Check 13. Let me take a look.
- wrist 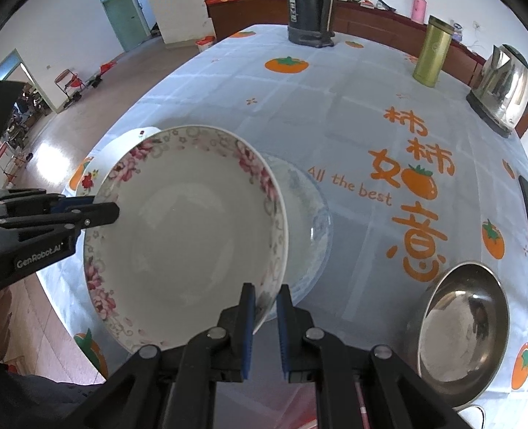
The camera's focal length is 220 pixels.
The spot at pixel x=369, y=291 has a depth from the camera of 183mm.
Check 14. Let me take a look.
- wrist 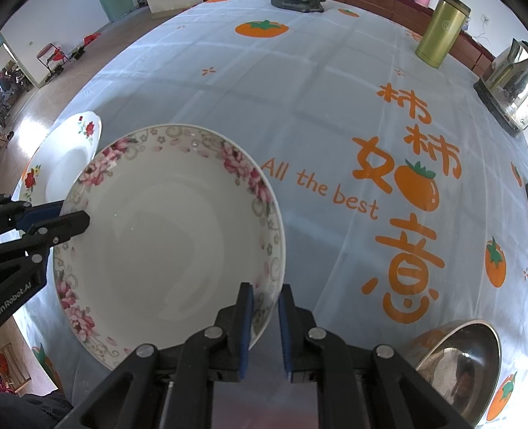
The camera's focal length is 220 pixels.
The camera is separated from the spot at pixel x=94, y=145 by 178mm.
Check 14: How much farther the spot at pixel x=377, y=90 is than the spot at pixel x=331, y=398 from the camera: 184mm.
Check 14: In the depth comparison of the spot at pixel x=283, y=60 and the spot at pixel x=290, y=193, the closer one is the spot at pixel x=290, y=193.
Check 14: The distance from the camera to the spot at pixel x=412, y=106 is 217mm.
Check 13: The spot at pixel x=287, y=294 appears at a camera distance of 103mm.
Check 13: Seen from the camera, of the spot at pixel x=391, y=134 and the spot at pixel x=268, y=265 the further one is the spot at pixel x=391, y=134.
